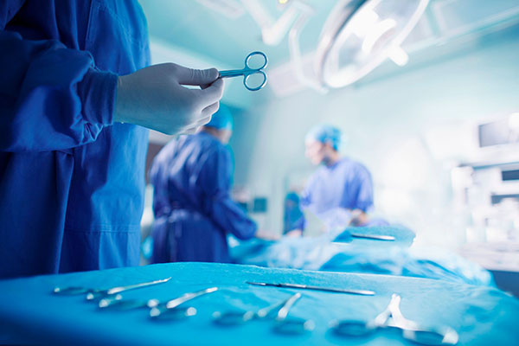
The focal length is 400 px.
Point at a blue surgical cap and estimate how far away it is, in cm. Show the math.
Pixel: (325, 135)
Endpoints: (308, 131), (340, 137)
Apparent size = sqrt((340 - 308)**2 + (137 - 131)**2) = 33 px
Real size ~ 19.9 cm
Depth = focal length * real size / apparent size = 400 * 19.9 / 33 = 241.2 cm
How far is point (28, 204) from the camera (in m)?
0.741
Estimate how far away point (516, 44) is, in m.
2.130
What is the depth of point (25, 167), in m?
0.738
